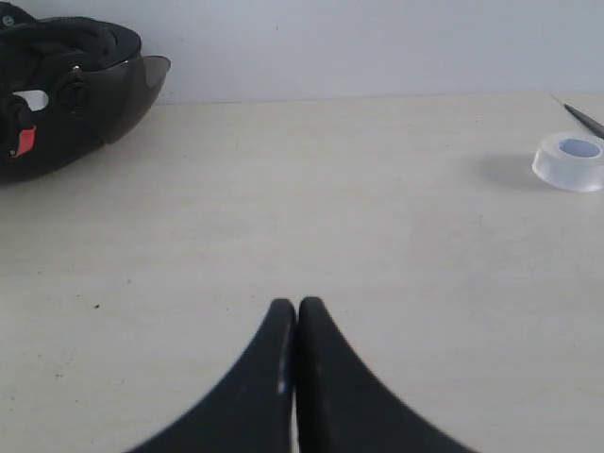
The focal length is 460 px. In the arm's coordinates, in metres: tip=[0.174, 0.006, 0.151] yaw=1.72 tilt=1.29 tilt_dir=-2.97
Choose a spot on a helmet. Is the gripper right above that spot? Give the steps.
Helmet: at (65, 93)
Spot straight below the gripper: below the picture
Offset right in the picture ≈ -0.219 m
Offset up in the picture ≈ 0.333 m
Picture right, in the arm's axes = (cos(yaw), sin(yaw)) = (cos(1.72), sin(1.72)) = (-0.149, 0.989)
Picture up, in the arm's axes = (-sin(yaw), cos(yaw)) = (-0.989, -0.149)
Move = offset right * picture right + offset up * picture up = -0.219 * (-0.149, 0.989) + 0.333 * (-0.989, -0.149) = (-0.297, -0.266) m
Goal = tip + move = (0.174, 0.006) + (-0.297, -0.266) = (-0.123, -0.260) m
Distance to move = sqrt((-0.297)^2 + (-0.266)^2) = 0.399 m
Lined up (within 0.02 m)? 0.399 >= 0.02, so no
